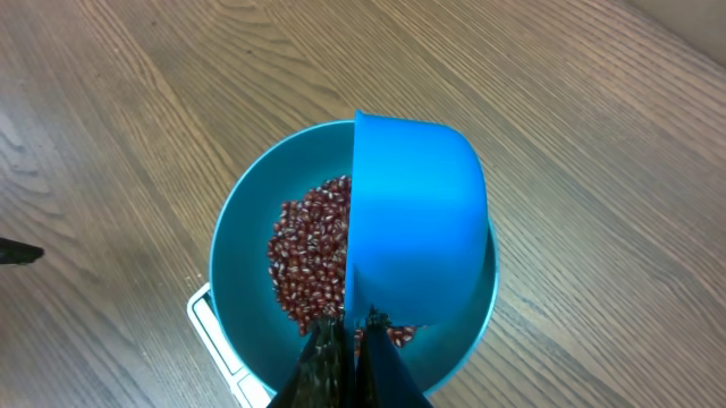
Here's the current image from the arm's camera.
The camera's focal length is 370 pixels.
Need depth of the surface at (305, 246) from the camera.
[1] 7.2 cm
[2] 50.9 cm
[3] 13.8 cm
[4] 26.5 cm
4
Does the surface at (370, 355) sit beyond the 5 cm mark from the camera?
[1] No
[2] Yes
2
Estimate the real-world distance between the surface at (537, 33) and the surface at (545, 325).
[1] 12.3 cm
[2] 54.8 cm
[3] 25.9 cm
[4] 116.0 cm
3
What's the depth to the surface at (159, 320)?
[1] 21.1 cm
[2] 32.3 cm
2
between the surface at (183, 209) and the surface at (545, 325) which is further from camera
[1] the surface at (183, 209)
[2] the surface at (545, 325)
1
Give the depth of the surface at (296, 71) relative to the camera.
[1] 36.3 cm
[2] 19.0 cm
1
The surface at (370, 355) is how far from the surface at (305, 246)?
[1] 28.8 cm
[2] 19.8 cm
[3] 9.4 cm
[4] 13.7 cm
2
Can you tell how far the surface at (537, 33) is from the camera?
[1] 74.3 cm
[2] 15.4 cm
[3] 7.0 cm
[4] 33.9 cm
4
